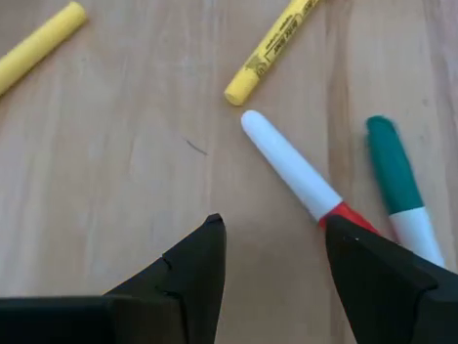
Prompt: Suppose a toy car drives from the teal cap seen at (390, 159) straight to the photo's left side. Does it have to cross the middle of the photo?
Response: yes

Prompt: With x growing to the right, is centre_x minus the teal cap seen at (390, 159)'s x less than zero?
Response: yes

